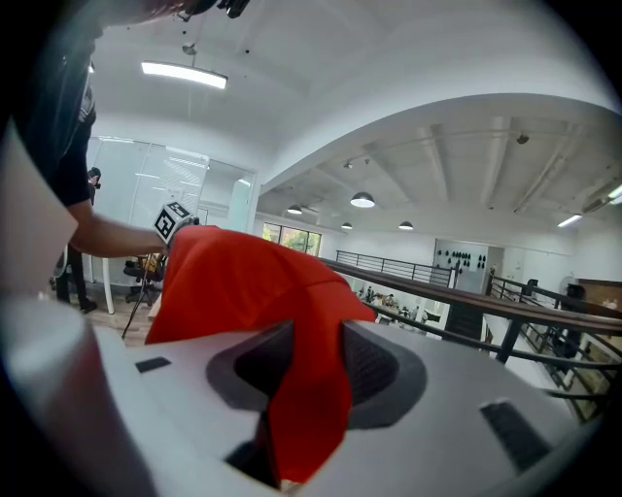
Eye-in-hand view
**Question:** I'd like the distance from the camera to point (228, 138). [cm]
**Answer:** Looks like 223.7 cm.

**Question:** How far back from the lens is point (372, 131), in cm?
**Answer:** 102.6 cm or so.

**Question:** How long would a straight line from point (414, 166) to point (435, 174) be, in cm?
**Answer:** My estimate is 78.1 cm.

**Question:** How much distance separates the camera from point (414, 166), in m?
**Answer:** 3.388 m from the camera.

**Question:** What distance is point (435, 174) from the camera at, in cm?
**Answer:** Around 336.6 cm.

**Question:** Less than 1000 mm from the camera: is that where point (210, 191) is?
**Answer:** no

